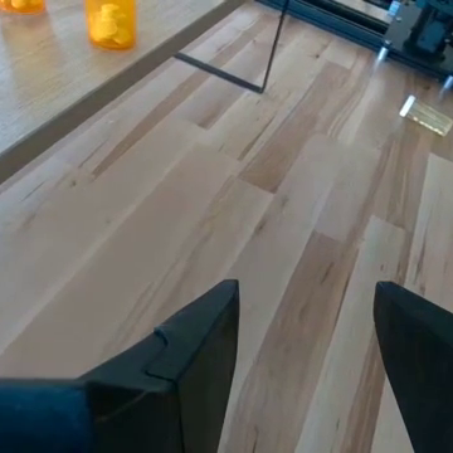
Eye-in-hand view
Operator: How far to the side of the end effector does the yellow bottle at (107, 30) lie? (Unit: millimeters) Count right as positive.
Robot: -92
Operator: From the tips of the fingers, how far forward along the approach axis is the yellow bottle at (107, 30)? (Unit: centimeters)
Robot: 11.7
